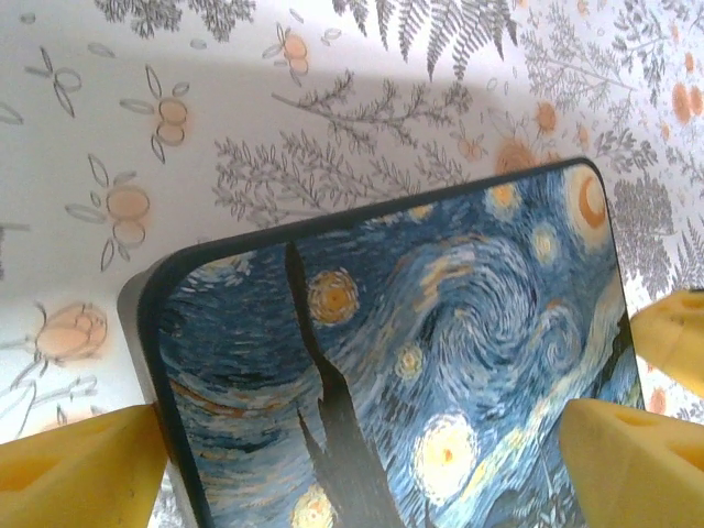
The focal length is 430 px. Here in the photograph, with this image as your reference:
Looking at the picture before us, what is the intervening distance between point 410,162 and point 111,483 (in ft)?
0.59

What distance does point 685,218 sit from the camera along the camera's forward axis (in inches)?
15.95

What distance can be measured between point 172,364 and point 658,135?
449 mm

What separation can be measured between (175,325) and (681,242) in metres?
0.46

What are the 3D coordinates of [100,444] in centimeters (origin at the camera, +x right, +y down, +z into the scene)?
(-4.4, 3.1, 7.3)

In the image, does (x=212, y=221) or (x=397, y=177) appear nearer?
(x=212, y=221)

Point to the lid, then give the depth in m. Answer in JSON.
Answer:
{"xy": [440, 330], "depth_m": 0.115}

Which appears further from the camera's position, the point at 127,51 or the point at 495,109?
the point at 495,109

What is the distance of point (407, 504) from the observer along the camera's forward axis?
0.11 metres

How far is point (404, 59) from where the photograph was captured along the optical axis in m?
0.21

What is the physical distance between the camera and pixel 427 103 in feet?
0.73

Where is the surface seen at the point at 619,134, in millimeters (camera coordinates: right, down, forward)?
(211, -104, 339)

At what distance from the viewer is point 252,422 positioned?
0.09 m

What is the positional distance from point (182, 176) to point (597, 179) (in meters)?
0.16

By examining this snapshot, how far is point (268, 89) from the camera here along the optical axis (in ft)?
0.57

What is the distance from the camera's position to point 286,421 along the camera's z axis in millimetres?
90

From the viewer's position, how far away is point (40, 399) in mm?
127

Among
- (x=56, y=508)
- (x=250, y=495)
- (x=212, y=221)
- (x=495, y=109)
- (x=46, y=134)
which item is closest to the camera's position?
(x=56, y=508)
